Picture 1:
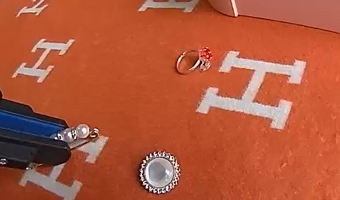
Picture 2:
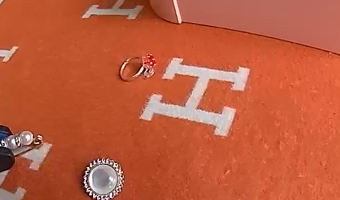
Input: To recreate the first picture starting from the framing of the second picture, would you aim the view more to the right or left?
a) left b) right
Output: a
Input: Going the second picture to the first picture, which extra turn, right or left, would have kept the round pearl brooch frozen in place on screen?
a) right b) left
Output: a
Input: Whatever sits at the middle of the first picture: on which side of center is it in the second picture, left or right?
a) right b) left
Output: b
